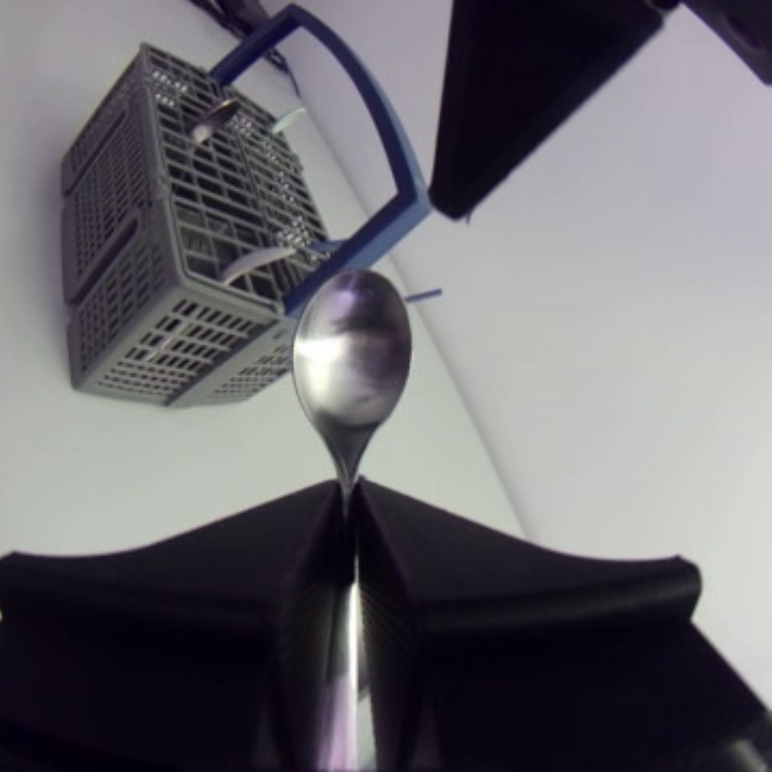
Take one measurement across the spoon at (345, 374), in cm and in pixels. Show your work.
Physical span ≈ 2.6 cm
Edges: (293, 345), (398, 403)
Span in pixels = sqrt((398 - 293)^2 + (403 - 345)^2) = 120 px
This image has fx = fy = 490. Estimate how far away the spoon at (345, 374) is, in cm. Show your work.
Distance from the camera = focal length * physical span / span in pixels = 490 * 2.6 / 120 = 10.6 cm
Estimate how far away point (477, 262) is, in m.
0.776
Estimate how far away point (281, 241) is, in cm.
27.5
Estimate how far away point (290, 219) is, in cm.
30.0
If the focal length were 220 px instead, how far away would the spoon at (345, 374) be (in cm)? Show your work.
Distance from the camera = focal length * physical span / span in pixels = 220 * 2.6 / 120 = 4.8 cm
